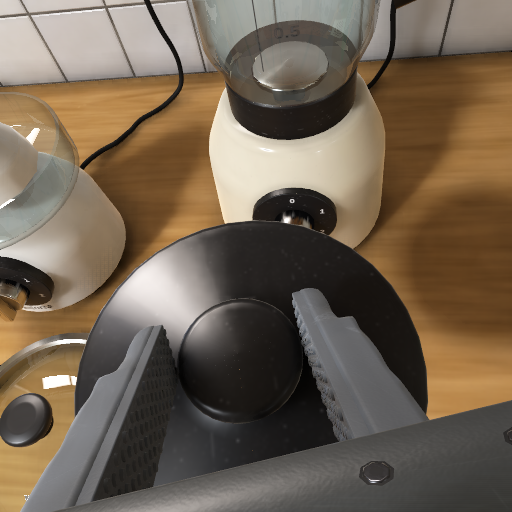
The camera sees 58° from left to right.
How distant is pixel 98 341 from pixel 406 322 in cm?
13.4

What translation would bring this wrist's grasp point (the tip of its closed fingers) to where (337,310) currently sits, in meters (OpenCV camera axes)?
(0.043, -0.008, 0.013)

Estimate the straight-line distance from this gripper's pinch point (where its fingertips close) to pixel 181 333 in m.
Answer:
0.028

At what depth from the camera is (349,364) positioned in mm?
114

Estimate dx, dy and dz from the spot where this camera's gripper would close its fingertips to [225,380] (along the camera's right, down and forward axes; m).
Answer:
(-0.003, 0.015, -0.010)

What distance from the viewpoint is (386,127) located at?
54.5cm

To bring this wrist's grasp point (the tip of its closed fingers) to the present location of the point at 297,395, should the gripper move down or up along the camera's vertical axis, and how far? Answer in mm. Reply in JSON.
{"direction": "down", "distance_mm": 23}

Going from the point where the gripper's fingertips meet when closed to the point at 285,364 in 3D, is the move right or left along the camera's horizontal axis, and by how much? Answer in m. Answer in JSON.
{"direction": "right", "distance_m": 0.020}

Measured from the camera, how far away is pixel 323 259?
0.687 feet

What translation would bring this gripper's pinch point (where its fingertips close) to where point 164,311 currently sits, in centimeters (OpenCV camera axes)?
(-3.2, -0.7, 2.3)

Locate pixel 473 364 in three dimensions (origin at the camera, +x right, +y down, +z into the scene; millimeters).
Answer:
(186, 93, 392)

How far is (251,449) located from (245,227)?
10.1cm

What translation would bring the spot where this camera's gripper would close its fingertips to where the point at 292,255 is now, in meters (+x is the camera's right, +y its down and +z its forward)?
(0.026, -0.032, 0.029)

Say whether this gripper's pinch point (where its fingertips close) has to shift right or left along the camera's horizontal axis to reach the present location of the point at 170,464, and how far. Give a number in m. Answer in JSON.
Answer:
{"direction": "left", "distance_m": 0.024}

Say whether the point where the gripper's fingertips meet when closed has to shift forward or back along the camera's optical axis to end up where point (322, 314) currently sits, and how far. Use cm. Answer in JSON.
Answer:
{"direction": "back", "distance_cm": 3.3}

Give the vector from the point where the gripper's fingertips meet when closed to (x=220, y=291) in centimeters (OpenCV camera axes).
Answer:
(-0.7, -1.6, 2.4)

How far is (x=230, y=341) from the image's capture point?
18.0cm

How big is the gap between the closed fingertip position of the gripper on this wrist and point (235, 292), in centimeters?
2.7

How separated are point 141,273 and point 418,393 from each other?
0.132 m

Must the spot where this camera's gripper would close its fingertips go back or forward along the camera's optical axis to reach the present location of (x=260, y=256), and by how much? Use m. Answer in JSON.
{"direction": "forward", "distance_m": 0.031}
